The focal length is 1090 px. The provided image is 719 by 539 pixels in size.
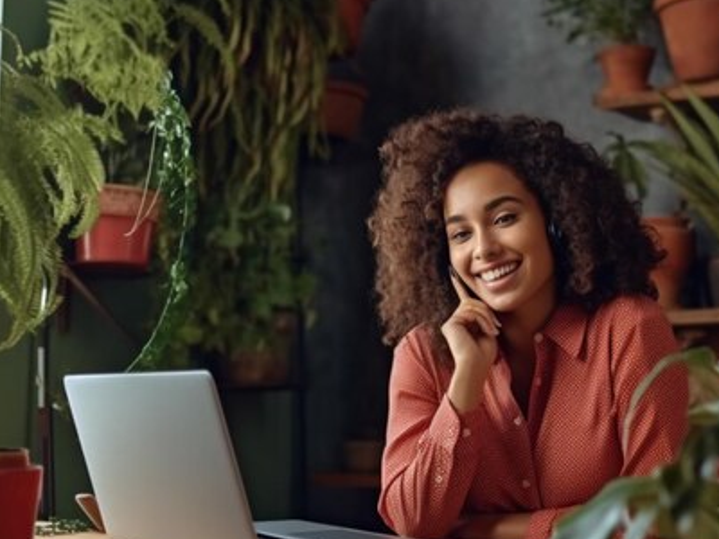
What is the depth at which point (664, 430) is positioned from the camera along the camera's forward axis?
1.67 metres

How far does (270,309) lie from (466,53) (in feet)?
3.70

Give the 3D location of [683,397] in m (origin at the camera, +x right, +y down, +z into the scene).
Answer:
(0.52, 0.21, 1.72)

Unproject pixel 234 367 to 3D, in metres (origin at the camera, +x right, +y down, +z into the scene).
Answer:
(-0.31, 0.24, 2.71)

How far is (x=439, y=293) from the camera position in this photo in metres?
2.07

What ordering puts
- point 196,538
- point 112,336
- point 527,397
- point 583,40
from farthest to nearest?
point 583,40
point 112,336
point 527,397
point 196,538

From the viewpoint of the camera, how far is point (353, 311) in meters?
3.35

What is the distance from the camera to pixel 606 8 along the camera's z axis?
9.54 feet

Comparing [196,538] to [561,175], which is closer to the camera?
[196,538]

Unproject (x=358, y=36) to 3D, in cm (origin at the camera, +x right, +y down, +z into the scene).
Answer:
(0, -65, 306)

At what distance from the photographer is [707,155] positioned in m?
2.63

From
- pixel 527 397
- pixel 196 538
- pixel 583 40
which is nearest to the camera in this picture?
pixel 196 538

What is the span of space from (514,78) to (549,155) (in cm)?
128

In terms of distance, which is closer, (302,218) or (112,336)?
(112,336)

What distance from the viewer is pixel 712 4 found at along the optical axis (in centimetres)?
270

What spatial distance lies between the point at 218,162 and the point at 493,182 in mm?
896

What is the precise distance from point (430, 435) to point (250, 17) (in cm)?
129

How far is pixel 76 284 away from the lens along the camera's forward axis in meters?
2.25

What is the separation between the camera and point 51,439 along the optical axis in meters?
2.27

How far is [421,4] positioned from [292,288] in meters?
1.18

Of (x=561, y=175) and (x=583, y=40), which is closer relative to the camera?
(x=561, y=175)

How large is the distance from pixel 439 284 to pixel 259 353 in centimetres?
76

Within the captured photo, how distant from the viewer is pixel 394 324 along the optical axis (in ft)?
7.01
